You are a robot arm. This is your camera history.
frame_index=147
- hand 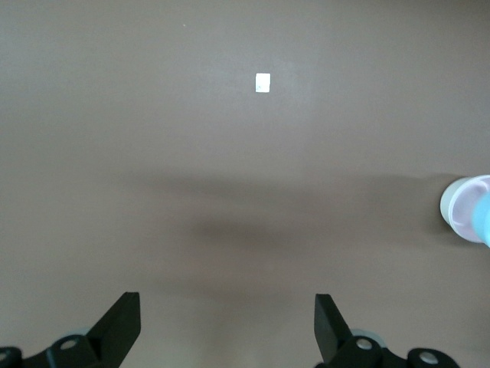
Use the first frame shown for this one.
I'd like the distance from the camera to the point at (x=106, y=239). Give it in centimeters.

57.9

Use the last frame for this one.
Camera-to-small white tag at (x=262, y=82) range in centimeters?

51.4

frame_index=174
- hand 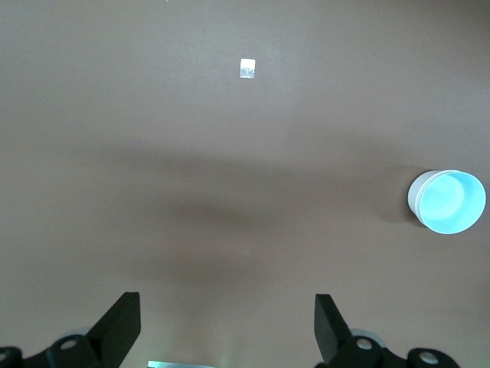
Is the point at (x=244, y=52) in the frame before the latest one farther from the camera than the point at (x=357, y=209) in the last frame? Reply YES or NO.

NO

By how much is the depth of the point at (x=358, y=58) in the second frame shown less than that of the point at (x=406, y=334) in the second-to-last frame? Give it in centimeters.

9.8

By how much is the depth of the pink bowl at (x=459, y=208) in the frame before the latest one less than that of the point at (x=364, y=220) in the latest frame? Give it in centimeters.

9.3

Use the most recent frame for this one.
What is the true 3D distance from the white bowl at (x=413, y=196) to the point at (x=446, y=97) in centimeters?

19.3

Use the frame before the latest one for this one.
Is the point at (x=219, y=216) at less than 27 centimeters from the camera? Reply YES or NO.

NO

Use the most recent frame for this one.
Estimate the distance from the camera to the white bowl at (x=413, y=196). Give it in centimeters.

57.1

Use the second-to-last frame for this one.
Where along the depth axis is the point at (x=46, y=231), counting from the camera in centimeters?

57.8

